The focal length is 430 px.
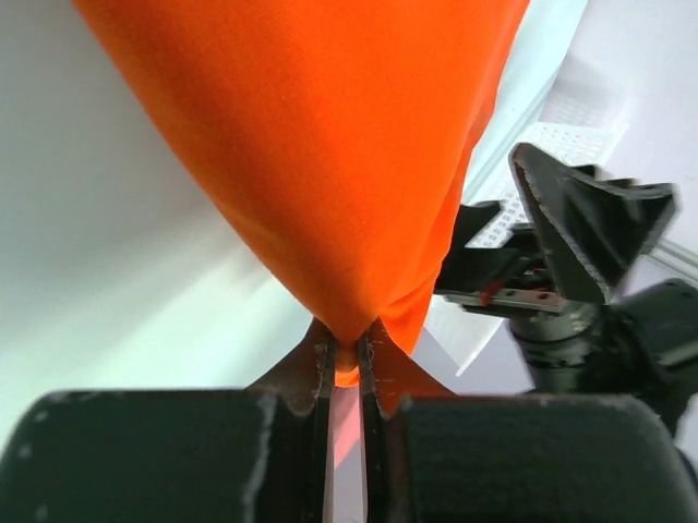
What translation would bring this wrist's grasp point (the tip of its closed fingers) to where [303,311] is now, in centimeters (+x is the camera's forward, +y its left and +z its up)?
(11.4, 2.8, -1.1)

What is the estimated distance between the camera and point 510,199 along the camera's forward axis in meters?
0.507

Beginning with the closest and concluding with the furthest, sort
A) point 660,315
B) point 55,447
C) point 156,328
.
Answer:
point 55,447 → point 156,328 → point 660,315

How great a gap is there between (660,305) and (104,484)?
35.4 cm

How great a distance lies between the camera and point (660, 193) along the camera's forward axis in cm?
22.0

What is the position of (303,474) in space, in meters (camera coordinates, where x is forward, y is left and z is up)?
(0.052, 0.006, -0.026)

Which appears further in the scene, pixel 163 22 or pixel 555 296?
pixel 555 296

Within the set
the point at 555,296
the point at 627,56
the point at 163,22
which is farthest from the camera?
the point at 627,56

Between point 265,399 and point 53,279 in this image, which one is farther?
point 53,279

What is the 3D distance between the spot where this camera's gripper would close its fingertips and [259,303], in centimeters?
7.2

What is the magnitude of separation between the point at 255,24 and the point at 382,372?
0.077 metres

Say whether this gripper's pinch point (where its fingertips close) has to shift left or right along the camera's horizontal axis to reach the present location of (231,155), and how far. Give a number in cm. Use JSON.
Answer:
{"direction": "left", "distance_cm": 2.7}

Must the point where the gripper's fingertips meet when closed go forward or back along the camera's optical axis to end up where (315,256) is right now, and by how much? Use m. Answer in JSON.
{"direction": "back", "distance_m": 0.031}

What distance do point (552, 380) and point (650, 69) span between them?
403mm

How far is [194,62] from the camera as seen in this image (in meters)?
0.087

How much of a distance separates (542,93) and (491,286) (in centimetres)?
37.9

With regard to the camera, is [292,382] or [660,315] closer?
[292,382]

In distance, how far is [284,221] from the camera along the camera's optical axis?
0.112m

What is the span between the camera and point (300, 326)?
272 millimetres

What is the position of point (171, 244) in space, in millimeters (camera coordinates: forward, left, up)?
(134, 57, 6)

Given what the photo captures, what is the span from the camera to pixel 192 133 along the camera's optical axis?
0.318 ft

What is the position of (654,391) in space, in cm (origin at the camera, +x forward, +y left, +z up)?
(28.3, -20.3, -8.5)

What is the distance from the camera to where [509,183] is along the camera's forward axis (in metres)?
0.520

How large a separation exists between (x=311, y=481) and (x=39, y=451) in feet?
0.116

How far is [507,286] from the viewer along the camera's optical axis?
26.2cm

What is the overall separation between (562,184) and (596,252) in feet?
0.120

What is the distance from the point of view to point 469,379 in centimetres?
67.3
